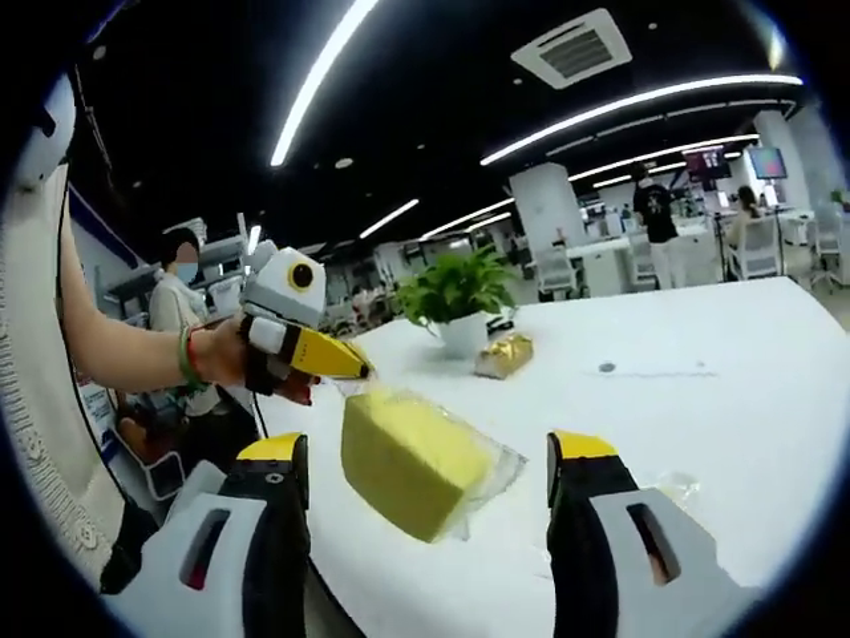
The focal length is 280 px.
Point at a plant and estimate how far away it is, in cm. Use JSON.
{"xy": [461, 286], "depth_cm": 78.6}
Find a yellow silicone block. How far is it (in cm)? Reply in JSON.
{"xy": [412, 461], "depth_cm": 11.4}
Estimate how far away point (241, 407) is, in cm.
94.7
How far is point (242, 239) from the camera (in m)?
1.914
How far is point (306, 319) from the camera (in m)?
0.250
